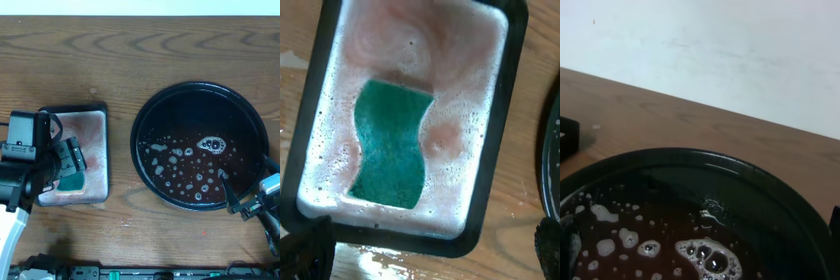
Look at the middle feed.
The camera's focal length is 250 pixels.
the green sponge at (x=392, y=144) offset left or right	left 4.4 cm
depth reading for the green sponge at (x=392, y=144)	26.0 cm
